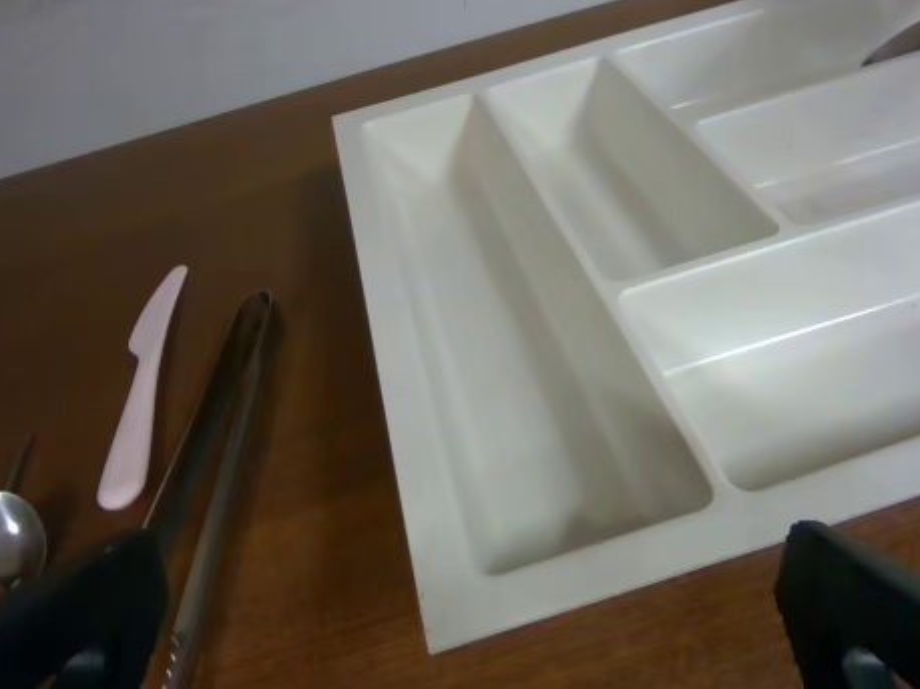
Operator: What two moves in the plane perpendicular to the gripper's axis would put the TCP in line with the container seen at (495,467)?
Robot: Right by 0.8 centimetres and down by 9.3 centimetres.
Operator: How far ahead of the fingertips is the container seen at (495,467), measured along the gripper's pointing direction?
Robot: 14.0 centimetres.
